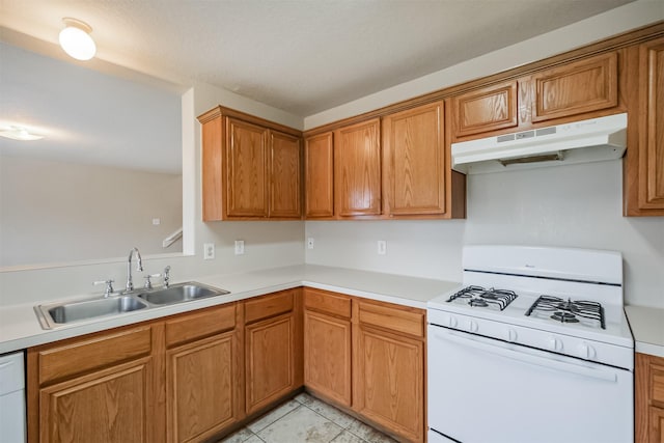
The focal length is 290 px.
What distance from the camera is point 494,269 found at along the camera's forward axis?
1.84 metres

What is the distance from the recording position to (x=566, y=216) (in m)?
1.68

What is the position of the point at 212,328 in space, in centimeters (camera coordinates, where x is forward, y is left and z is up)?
(173, 71, -64)

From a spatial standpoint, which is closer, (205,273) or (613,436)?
(613,436)

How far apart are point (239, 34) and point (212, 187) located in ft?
3.36

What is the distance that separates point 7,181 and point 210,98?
477 centimetres

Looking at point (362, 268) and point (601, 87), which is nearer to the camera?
point (601, 87)

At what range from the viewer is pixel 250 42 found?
176 cm

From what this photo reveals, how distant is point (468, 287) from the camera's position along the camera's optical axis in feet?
6.05

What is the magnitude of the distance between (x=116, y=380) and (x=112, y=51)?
1904 millimetres

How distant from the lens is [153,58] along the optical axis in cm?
193

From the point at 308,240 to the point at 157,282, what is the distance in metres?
1.45

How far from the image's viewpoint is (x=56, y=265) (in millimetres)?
1729

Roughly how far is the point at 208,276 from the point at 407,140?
5.96 ft

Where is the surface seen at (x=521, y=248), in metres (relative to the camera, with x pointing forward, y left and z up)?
(1.76, -1.14, -0.16)

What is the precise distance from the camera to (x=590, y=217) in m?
1.61

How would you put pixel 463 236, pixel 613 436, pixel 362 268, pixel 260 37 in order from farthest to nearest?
pixel 362 268 → pixel 463 236 → pixel 260 37 → pixel 613 436

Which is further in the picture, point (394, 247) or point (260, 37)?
point (394, 247)

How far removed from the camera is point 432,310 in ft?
5.21

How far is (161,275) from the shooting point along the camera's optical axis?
6.64ft

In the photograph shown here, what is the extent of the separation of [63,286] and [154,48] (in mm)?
1536

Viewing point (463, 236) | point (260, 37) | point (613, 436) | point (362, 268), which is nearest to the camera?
point (613, 436)

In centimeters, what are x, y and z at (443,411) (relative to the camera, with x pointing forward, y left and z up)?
(155, -59, -101)
